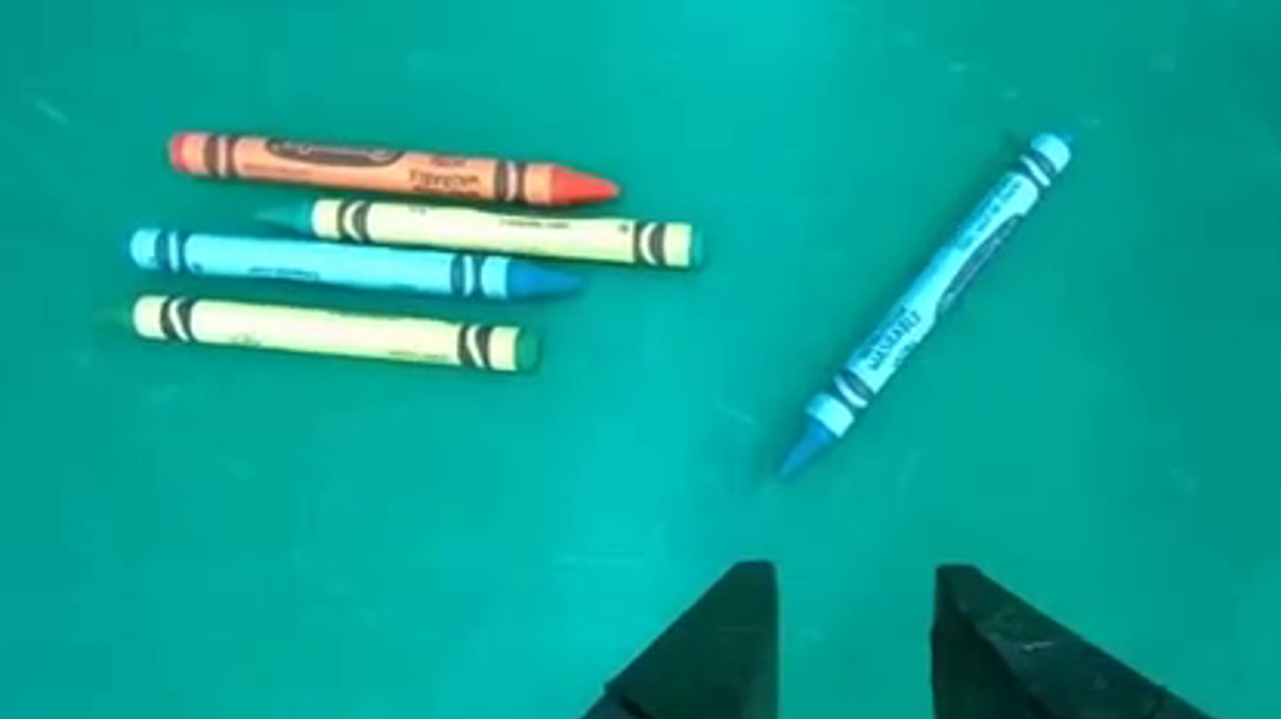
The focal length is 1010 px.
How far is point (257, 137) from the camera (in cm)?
20.5
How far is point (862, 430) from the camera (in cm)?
20.0
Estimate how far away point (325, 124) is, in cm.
21.3
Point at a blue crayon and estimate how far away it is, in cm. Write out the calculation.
Pixel: (834, 408)
Edge pixels: (780, 474), (1063, 140)
Size in pixels = sqrt((1063 - 780)^2 + (474 - 140)^2) = 438 px
Actual size ≈ 9.0 cm
Distance from the camera = focal length * actual size / size in pixels = 1010 * 9.0 / 438 = 20.8 cm
